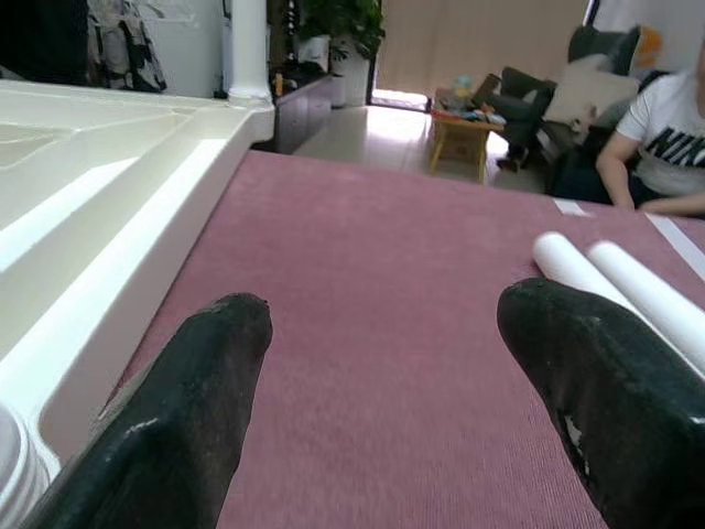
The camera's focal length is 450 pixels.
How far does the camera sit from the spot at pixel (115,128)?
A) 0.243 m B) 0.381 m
B

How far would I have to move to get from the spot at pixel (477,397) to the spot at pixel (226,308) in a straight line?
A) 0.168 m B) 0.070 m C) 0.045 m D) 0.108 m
A

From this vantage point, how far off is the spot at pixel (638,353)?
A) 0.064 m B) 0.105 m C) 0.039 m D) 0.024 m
A

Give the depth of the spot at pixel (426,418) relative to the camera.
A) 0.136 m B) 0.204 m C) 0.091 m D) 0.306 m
B

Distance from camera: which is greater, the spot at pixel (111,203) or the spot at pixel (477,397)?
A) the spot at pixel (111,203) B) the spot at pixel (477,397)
A

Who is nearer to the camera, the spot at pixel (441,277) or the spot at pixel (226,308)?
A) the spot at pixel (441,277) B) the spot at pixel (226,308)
B

